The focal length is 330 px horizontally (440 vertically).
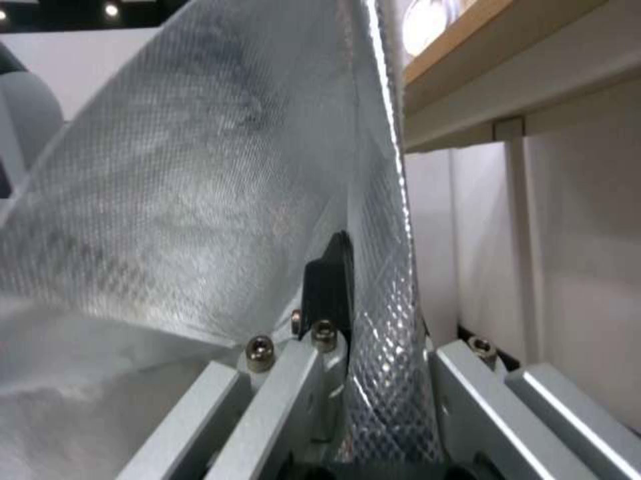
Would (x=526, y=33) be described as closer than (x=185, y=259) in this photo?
No

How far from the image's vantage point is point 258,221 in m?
0.17

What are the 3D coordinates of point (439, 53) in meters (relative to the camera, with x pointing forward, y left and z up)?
(0.362, -0.130, 0.159)

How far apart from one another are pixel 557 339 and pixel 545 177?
0.39m

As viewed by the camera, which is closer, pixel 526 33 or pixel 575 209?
pixel 526 33

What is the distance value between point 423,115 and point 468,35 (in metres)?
0.24

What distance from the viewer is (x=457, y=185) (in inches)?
55.53

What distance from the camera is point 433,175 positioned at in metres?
1.40

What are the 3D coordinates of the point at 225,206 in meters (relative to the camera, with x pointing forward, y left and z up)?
(0.163, 0.050, 0.013)

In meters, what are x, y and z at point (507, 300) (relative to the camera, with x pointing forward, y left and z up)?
(1.202, -0.685, -0.165)

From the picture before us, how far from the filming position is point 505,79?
1.258 ft

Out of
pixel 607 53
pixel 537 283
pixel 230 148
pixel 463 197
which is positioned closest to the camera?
pixel 230 148

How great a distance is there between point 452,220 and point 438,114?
1000mm

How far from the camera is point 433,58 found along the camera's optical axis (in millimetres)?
376

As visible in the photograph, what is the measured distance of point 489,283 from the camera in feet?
4.22

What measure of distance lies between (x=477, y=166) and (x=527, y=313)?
0.48 m

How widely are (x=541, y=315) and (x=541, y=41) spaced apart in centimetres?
91.6

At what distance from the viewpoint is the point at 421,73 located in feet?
1.33

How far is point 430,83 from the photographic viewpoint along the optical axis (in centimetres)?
43.8

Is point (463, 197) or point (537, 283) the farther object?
point (463, 197)

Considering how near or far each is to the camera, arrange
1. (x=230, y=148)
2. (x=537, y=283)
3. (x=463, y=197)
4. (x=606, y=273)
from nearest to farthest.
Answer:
(x=230, y=148)
(x=606, y=273)
(x=537, y=283)
(x=463, y=197)

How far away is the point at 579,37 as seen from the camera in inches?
11.65

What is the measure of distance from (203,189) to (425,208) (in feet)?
4.42
